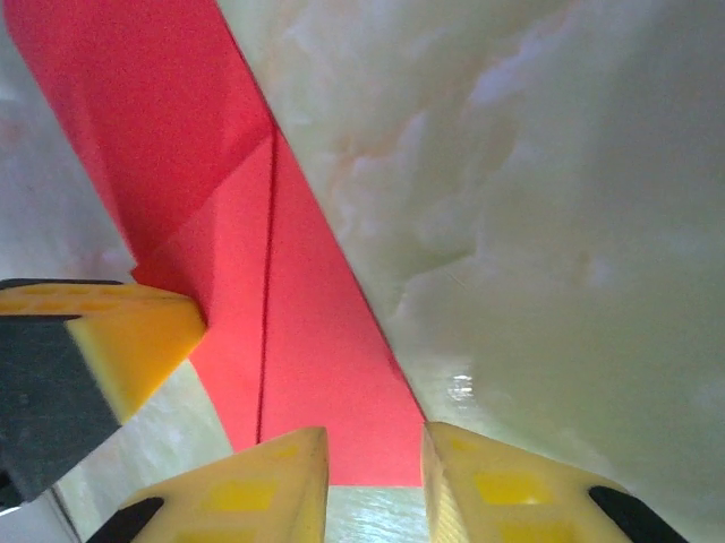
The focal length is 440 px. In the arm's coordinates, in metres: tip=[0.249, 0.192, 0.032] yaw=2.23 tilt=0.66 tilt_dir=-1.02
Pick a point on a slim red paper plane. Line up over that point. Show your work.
Slim red paper plane: pixel (147, 82)
Where the gripper would land: (422, 397)
Offset right in the image ≈ -0.094 m
Offset up in the image ≈ 0.076 m
Image right, in the arm's axes = (cos(yaw), sin(yaw)) = (cos(2.23), sin(2.23)) = (-0.612, 0.790)
Image up, in the arm's axes = (-sin(yaw), cos(yaw)) = (-0.790, -0.612)
Move = offset right × image right + offset up × image up = -0.094 × (-0.612, 0.790) + 0.076 × (-0.790, -0.612) = (-0.003, -0.121) m
Target = tip + move = (0.249, 0.192) + (-0.003, -0.121) = (0.246, 0.071) m
Length of the move = √((-0.003)² + (-0.121)²) = 0.121 m
Lined up before moving (within 0.02 m)? 0.121 ≥ 0.02, so no
